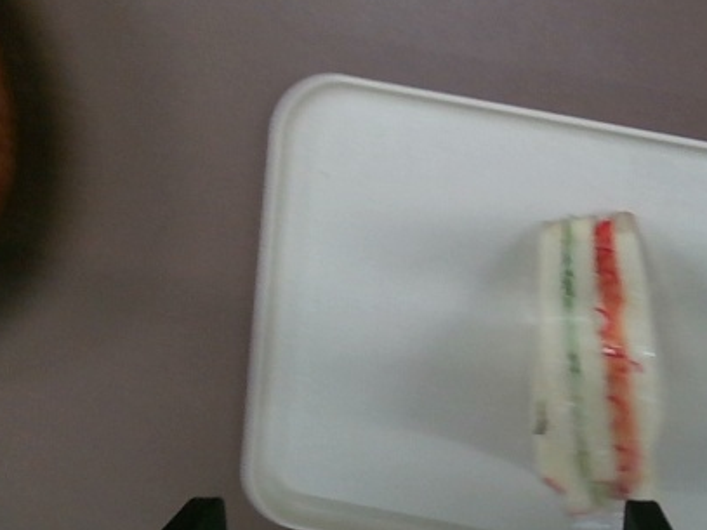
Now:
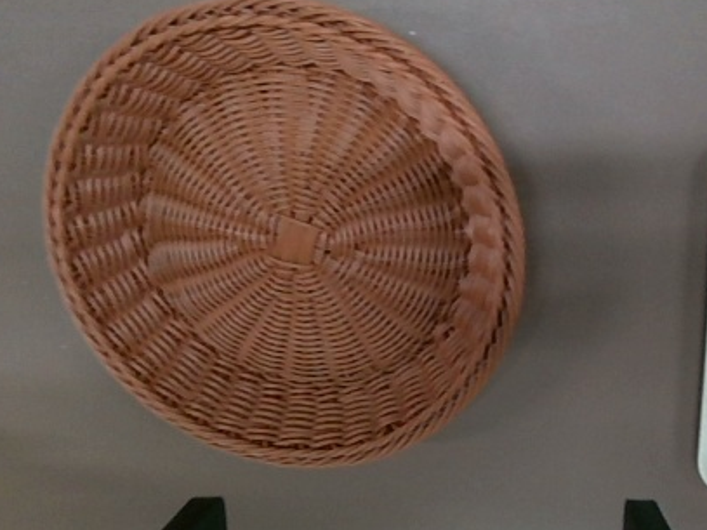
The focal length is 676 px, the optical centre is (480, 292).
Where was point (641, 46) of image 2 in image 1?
out of view
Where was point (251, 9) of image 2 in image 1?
out of view
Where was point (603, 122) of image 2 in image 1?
[159, 30]
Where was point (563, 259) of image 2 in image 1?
[109, 189]
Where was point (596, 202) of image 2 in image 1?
[149, 127]
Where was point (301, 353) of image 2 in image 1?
out of view
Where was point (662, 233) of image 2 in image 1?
[223, 182]
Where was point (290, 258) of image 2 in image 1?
out of view
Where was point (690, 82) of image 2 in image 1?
[260, 2]
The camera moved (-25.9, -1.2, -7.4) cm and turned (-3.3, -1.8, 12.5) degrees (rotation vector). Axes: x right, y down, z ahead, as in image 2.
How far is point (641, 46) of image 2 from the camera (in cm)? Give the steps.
Same point in image 1: out of view, so can't triangulate
Estimated depth ≈ 40.3 cm
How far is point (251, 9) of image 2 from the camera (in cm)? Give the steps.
Same point in image 1: out of view, so can't triangulate
Estimated depth ≈ 35.4 cm
